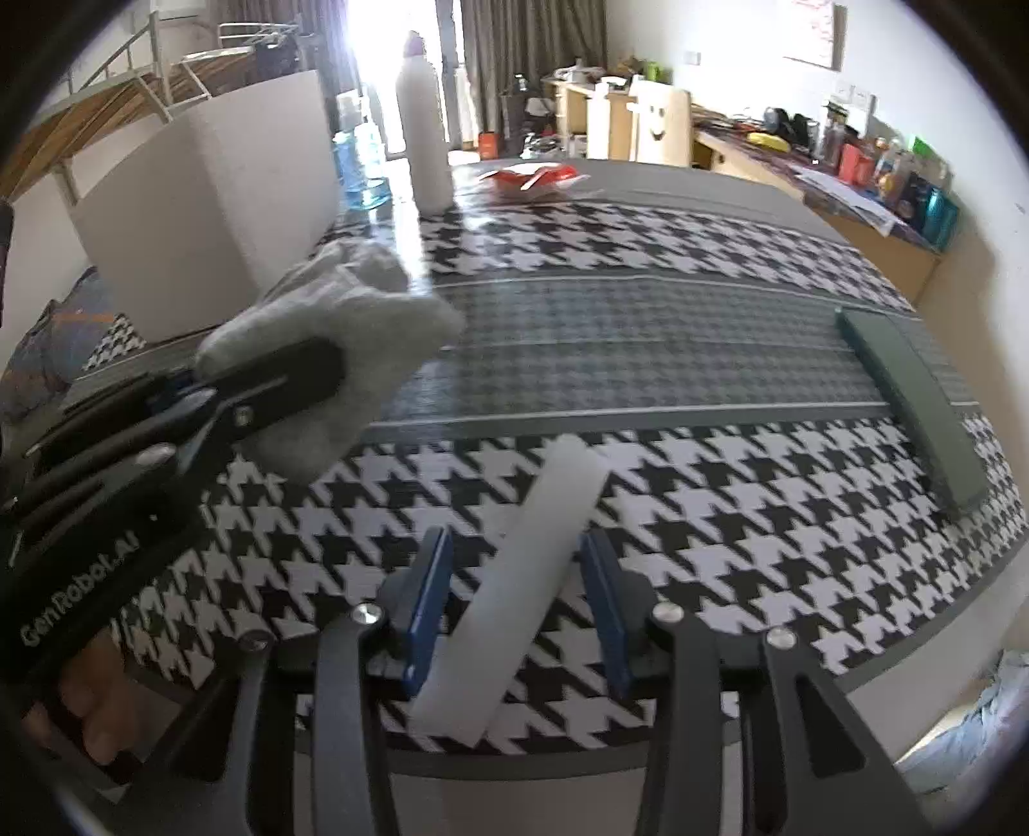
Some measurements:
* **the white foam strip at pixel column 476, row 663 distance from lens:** 10.6 cm
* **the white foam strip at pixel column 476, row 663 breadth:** 2.3 cm
